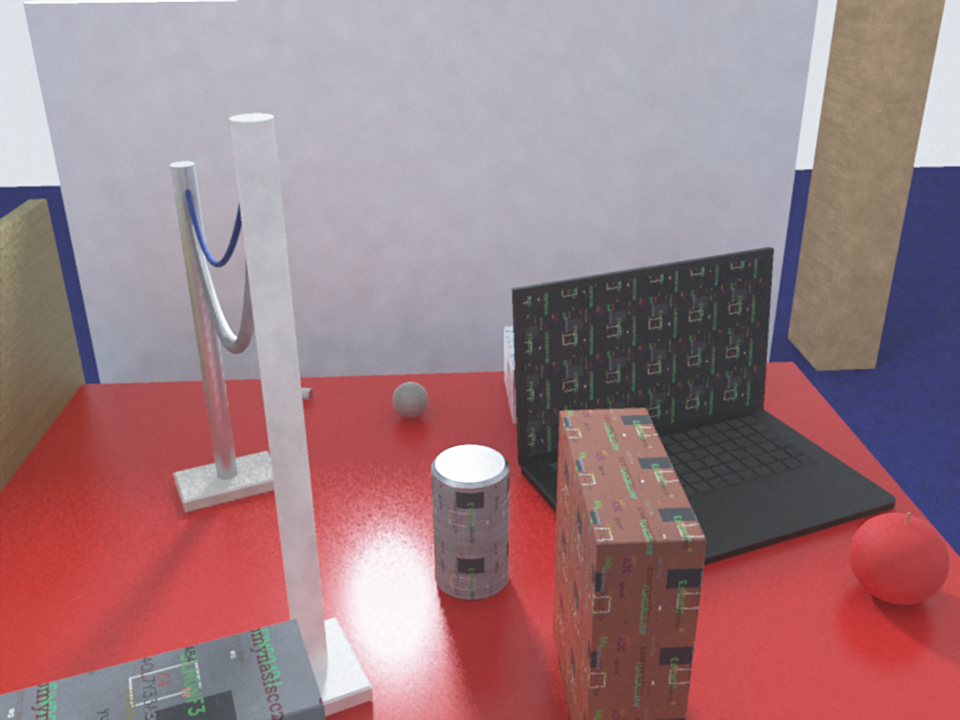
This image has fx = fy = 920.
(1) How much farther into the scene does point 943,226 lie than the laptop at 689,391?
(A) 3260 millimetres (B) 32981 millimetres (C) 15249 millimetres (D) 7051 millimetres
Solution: (A)
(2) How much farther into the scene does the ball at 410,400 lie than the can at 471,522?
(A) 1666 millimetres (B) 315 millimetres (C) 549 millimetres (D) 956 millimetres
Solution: (B)
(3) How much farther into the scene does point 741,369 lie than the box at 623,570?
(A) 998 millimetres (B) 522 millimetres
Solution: (B)
